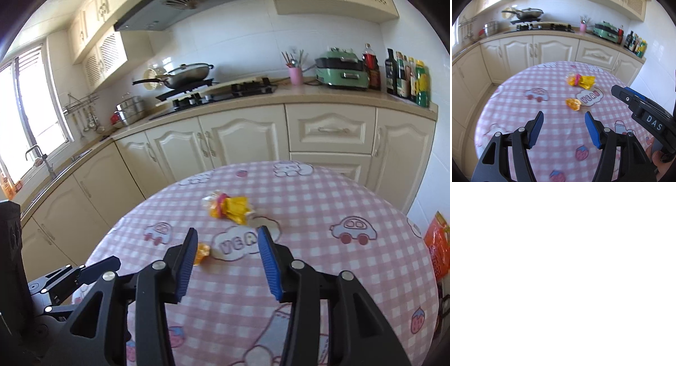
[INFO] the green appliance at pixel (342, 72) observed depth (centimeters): 49.4
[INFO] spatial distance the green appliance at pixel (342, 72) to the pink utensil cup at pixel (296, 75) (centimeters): 35.4
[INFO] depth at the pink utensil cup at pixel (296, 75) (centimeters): 79.8
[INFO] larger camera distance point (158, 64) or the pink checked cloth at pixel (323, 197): point (158, 64)
